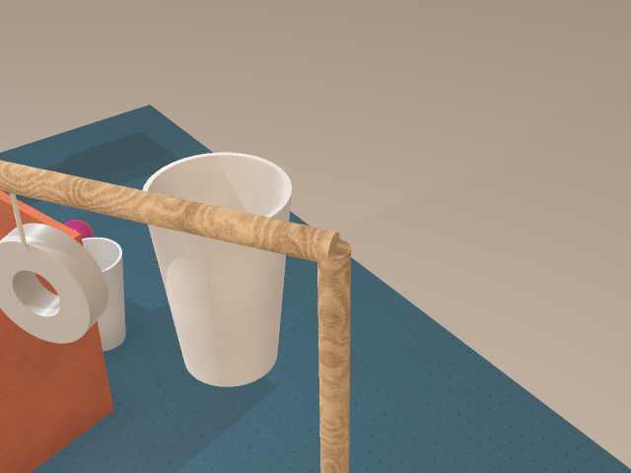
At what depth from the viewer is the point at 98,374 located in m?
0.950

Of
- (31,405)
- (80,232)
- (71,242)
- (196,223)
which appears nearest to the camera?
(196,223)

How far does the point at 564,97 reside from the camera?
2909mm

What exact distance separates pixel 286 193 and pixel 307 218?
1896mm

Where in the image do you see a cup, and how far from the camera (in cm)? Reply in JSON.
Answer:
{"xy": [222, 274], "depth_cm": 48.9}

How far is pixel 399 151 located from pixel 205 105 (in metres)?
0.629

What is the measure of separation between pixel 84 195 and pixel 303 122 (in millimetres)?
2345

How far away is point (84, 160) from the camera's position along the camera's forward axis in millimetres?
1404

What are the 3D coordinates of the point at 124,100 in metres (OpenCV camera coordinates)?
(-0.579, -0.414, 2.935)

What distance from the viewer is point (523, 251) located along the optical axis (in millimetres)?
2267

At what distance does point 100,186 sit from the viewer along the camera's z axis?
47.7 cm

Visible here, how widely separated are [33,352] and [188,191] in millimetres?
401

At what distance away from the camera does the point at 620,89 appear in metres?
2.947

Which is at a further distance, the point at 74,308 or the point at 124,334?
the point at 124,334

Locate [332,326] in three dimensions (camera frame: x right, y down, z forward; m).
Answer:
(0.008, 0.043, 0.461)

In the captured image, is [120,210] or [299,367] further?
[299,367]

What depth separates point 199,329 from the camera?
1.701 feet

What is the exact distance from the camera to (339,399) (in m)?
0.490
